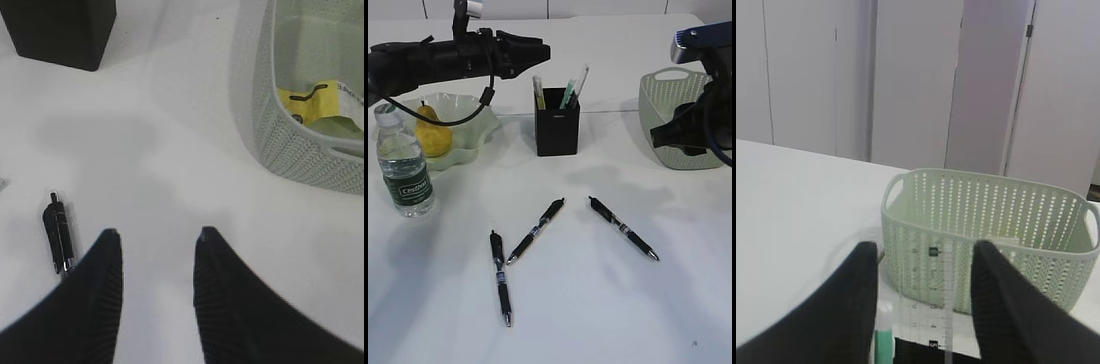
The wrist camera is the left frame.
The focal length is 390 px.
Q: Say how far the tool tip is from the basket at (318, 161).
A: 164 mm
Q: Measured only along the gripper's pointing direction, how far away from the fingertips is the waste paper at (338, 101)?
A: 195 mm
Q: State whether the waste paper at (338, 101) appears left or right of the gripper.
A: right
